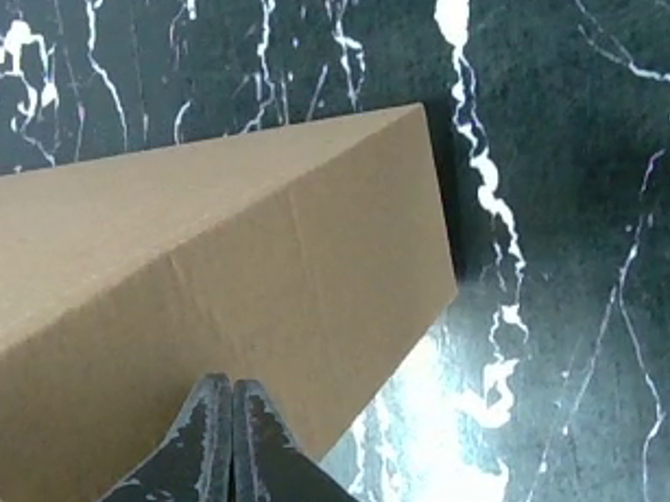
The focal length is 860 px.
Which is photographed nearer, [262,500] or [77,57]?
[262,500]

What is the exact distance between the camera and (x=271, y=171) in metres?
0.199

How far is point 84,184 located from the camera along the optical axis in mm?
243

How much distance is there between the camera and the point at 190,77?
317mm

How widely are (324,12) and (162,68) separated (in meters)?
0.070

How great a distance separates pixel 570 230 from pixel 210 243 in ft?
0.465

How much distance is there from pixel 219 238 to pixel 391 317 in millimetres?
78

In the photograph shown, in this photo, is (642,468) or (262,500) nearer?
(262,500)

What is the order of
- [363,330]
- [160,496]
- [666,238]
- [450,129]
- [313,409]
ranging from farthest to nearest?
[450,129]
[666,238]
[363,330]
[313,409]
[160,496]

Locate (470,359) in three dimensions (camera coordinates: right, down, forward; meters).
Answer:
(0.043, 0.035, 0.280)

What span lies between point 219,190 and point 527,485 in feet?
0.500

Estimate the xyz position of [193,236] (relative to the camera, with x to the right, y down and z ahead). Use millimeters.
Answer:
(-26, -3, 152)

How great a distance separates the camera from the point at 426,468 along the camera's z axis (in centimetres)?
29.0

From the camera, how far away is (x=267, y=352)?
17.0 centimetres

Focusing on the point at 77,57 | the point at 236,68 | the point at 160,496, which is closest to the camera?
the point at 160,496

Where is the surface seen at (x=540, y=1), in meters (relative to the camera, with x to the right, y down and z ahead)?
(0.060, -0.073, 0.261)

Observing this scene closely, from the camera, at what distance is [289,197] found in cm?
18.4

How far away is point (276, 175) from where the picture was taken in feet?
0.625

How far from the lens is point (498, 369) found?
27.7 centimetres

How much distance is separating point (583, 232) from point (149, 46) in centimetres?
17.3

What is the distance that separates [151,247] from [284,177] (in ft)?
0.158

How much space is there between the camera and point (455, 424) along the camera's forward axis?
285 mm

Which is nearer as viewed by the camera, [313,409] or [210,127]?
[313,409]
